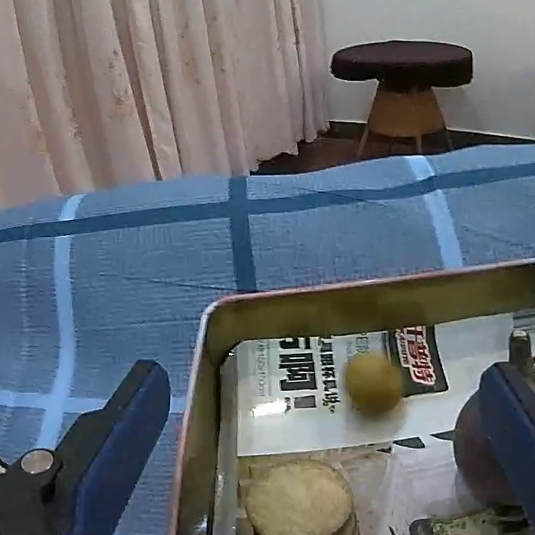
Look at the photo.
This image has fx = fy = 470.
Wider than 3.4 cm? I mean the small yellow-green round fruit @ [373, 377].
no
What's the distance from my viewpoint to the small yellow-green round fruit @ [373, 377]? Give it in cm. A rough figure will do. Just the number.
18
